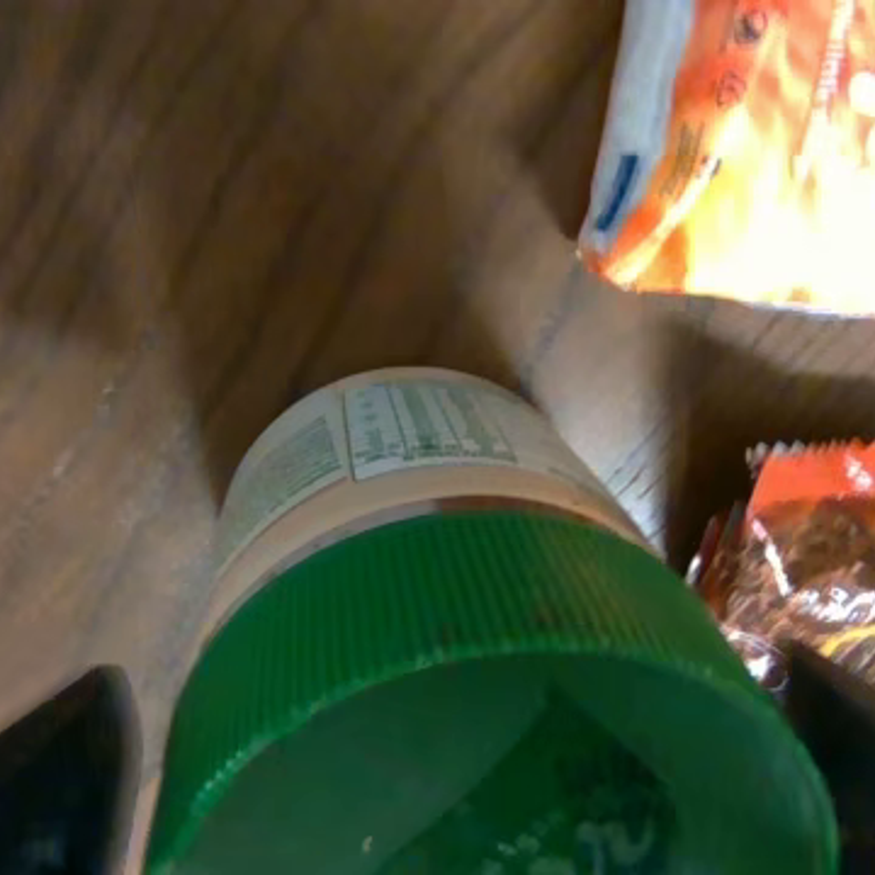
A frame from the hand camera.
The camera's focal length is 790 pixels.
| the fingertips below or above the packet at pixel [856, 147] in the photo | below |
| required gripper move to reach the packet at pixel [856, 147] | right by 5.8cm, up by 6.2cm, forward by 4.3cm |
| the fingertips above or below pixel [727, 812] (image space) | above |
